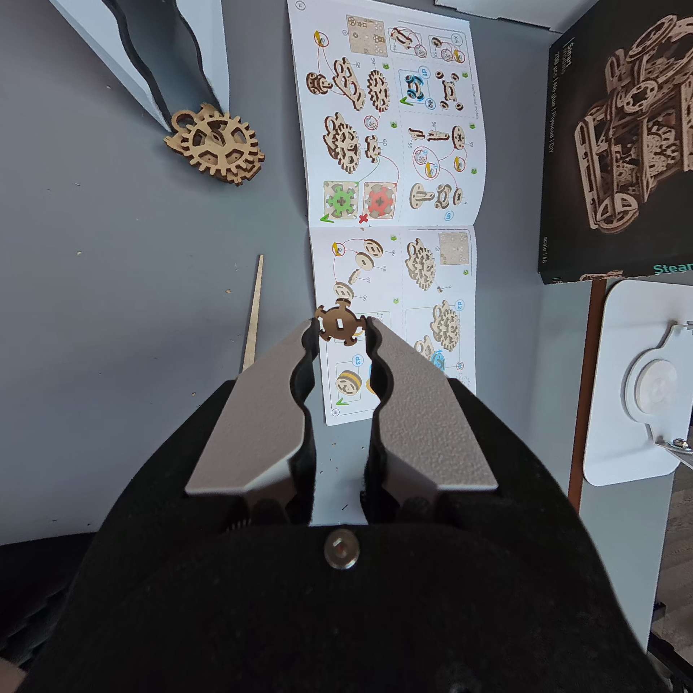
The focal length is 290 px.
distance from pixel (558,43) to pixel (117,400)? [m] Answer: 0.437
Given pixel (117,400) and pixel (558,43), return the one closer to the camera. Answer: pixel (117,400)
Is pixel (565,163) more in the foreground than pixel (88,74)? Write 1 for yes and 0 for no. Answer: 0
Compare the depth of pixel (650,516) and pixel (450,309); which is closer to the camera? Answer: pixel (450,309)
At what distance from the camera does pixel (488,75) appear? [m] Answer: 0.236
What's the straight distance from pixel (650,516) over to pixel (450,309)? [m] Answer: 0.396
